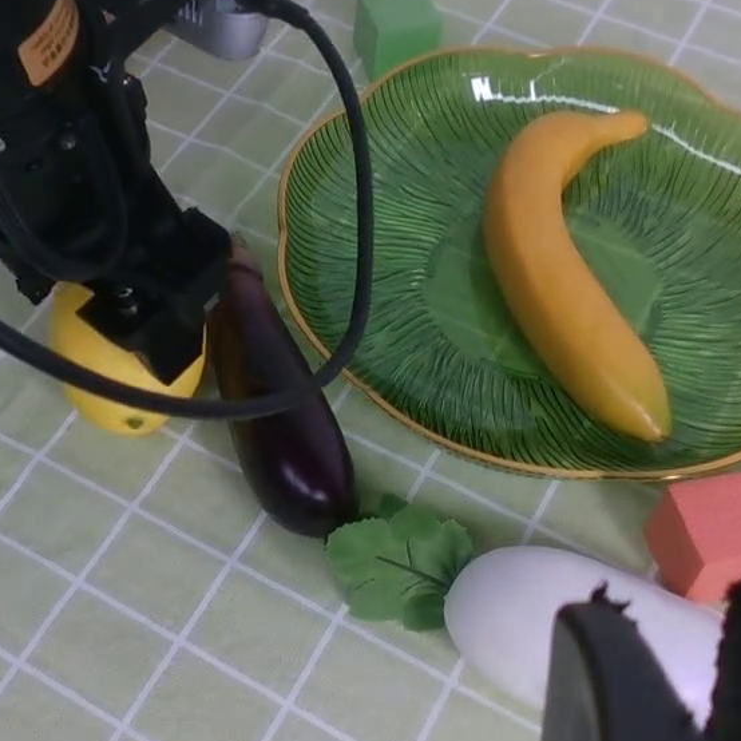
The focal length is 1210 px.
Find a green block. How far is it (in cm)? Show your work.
Location: (400, 23)
Edge pixels: (354, 43), (432, 3)
Span in pixels = √((432 − 354)² + (43 − 3)²) = 88 px
True span ≈ 4.3 cm
Depth = focal length × true span / span in pixels = 1210 × 4.3 / 88 = 59.1 cm
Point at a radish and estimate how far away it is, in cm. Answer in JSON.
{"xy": [519, 581], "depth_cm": 42.9}
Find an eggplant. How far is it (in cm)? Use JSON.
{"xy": [293, 451], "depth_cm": 47.5}
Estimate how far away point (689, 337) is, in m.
0.544
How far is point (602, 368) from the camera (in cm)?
49.7
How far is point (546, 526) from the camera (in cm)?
49.3
